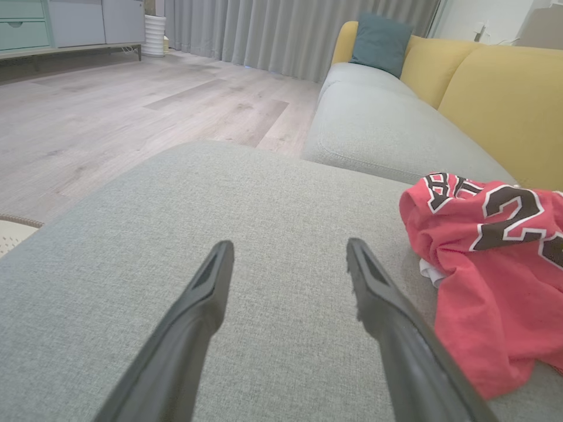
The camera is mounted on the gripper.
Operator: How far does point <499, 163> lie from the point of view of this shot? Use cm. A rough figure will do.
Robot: 87
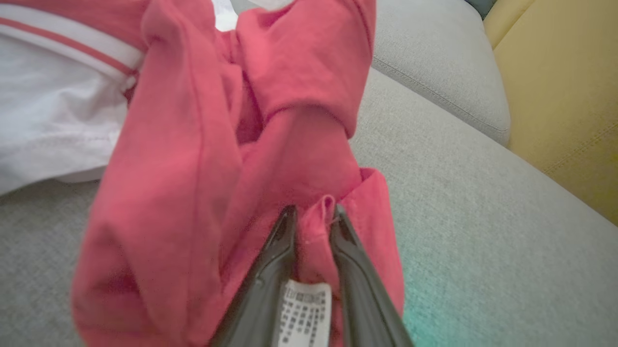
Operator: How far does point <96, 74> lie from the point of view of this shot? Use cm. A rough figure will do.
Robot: 10
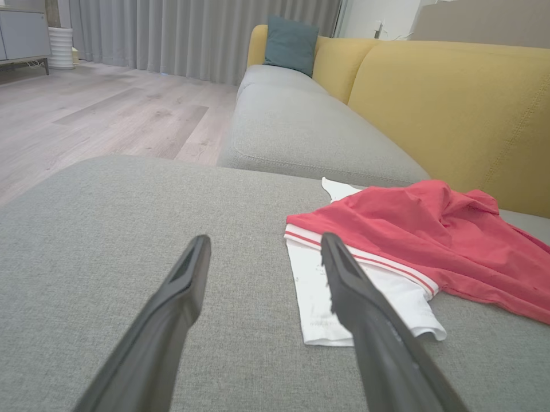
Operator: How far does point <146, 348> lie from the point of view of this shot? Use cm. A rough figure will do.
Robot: 6
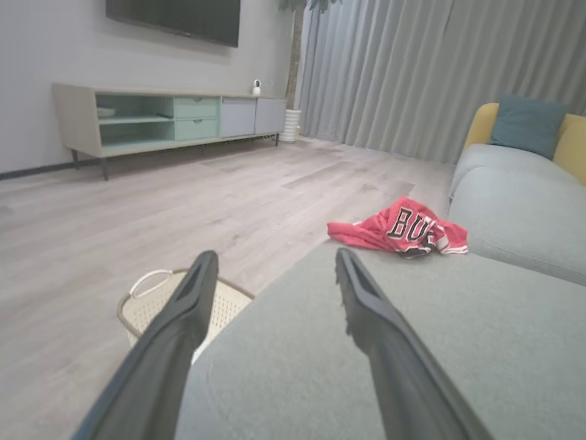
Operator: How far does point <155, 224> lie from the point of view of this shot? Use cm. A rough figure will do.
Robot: 127
